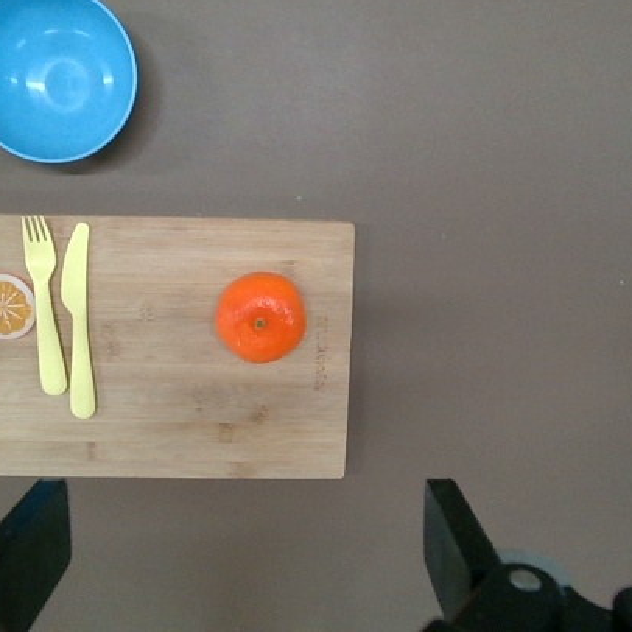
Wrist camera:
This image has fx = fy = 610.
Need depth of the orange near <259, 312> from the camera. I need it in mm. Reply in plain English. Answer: The scene depth at the orange near <259, 312> is 474 millimetres.
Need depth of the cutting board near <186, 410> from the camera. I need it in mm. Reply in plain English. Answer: The scene depth at the cutting board is 544 millimetres.
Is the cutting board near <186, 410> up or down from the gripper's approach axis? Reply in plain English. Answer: For pointing at the cutting board near <186, 410>, the required vertical shift in the gripper's own frame is down.
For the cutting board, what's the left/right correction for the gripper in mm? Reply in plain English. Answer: Centering the tool tip on the cutting board calls for a sideways translation of 81 millimetres left.
